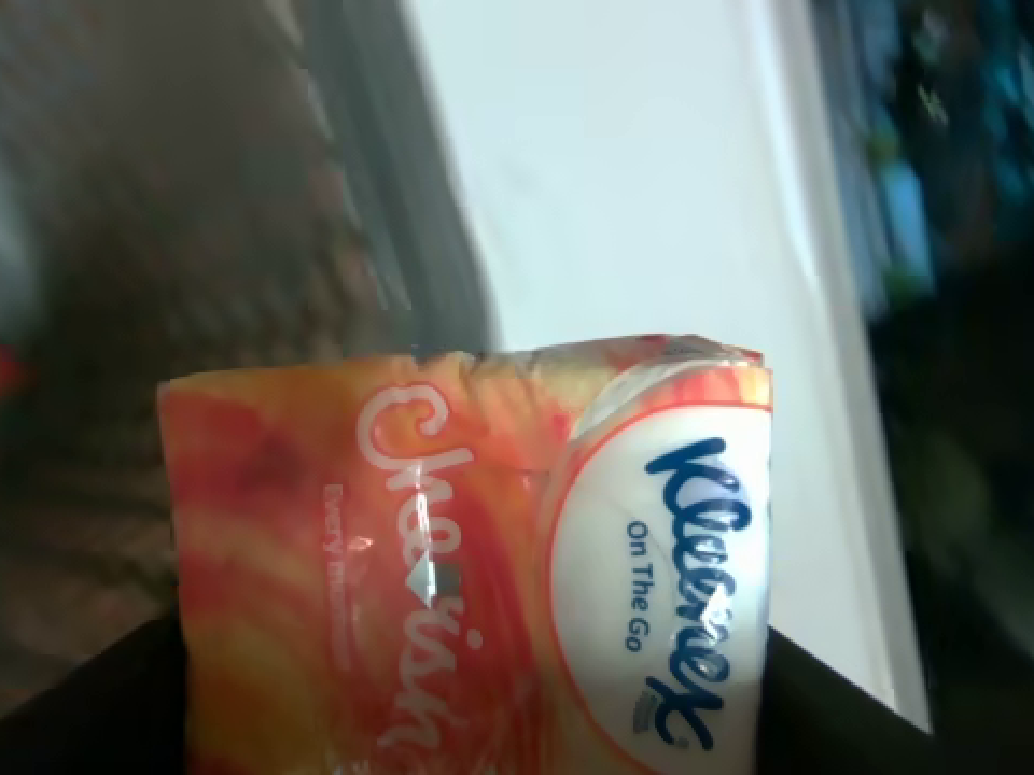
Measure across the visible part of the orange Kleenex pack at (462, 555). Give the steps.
Physical size ≈ 6.4 cm
Edge pixels: (179, 555), (767, 555)
Size in the image = 767 − 179 = 588 px
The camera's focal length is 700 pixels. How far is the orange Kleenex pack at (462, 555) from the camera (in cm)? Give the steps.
Distance from the camera = focal length × physical size / size in the image = 700 × 6.4 / 588 = 7.6 cm
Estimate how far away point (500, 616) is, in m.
0.076
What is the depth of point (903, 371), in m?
0.509
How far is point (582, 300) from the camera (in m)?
0.564
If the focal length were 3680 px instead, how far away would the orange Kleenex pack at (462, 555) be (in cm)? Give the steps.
Distance from the camera = focal length × physical size / size in the image = 3680 × 6.4 / 588 = 40.1 cm
